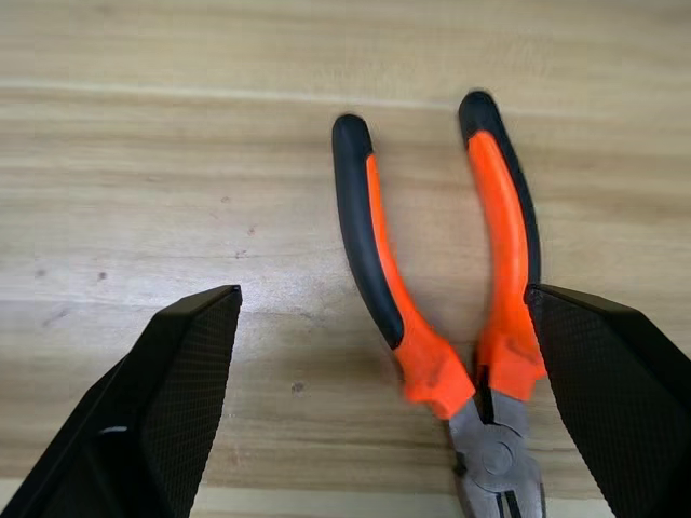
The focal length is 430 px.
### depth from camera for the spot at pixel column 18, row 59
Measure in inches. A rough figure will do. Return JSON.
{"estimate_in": 7}

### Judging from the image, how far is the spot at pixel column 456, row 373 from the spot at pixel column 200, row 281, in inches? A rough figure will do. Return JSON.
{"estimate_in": 4}

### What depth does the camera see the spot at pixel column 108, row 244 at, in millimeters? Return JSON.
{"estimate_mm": 160}

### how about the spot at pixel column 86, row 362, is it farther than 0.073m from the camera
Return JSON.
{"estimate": true}

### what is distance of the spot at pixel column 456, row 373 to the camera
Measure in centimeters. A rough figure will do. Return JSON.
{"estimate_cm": 13}

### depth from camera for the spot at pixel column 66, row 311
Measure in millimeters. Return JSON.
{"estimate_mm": 153}

